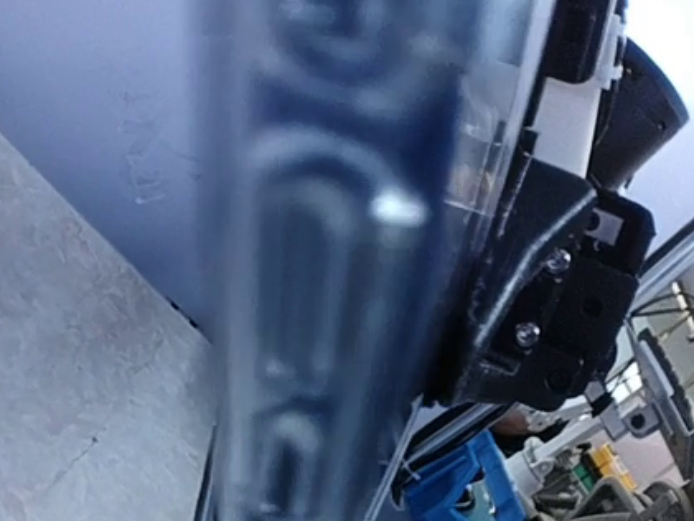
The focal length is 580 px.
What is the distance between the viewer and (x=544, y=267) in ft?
0.461

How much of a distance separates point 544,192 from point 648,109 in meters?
0.119

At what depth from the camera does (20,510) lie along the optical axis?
0.266m

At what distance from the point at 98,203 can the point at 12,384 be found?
1.116 feet

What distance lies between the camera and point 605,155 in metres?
0.219

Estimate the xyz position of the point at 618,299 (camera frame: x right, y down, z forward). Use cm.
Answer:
(8.0, 1.0, 15.9)

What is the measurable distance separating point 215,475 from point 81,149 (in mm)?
392

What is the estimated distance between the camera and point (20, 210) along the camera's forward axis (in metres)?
0.460

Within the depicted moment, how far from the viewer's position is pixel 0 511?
9.95 inches

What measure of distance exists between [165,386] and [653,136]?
418 mm

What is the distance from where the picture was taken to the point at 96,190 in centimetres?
62.0

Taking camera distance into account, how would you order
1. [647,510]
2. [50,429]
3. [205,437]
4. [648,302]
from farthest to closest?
1. [647,510]
2. [648,302]
3. [205,437]
4. [50,429]

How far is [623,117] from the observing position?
21.6 cm

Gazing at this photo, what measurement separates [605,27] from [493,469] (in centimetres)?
85.5

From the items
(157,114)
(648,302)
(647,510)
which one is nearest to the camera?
(157,114)

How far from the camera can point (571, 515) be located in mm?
2069

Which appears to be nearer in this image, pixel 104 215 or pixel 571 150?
pixel 571 150

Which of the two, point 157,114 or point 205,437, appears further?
point 157,114

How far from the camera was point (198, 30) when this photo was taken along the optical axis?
0.572 meters

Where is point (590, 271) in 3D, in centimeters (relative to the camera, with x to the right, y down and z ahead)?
(7.1, 0.2, 15.9)

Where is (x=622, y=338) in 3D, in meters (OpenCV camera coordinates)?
(0.369, 0.098, 0.716)

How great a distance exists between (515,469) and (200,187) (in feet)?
3.338
